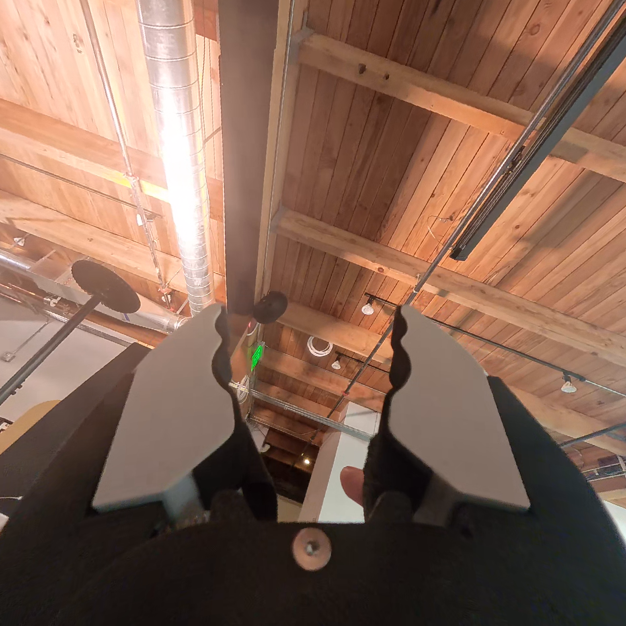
For the log: distance between point [397, 53] and point [215, 98]? Report lengths in m. Format: JSON
Answer: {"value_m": 1.34}
Judge whether point [393, 408] lies more than 0.05 metres away from the camera. Format: JSON
Answer: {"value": true}
At what distance from the camera does point [215, 98] appear? Report lengths in m. Format: JSON
Answer: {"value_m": 2.51}
what depth is point [270, 114] at
Report lengths in m. Format: JSON
Answer: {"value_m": 2.01}
